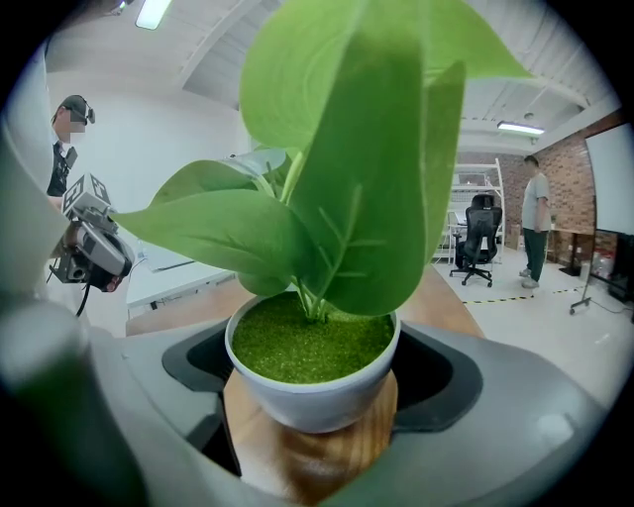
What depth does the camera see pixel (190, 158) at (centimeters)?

116.9 centimeters

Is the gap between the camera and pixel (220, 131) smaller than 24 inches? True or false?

false

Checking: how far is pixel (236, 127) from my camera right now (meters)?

1.598 meters

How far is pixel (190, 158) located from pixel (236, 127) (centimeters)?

88.5 centimeters

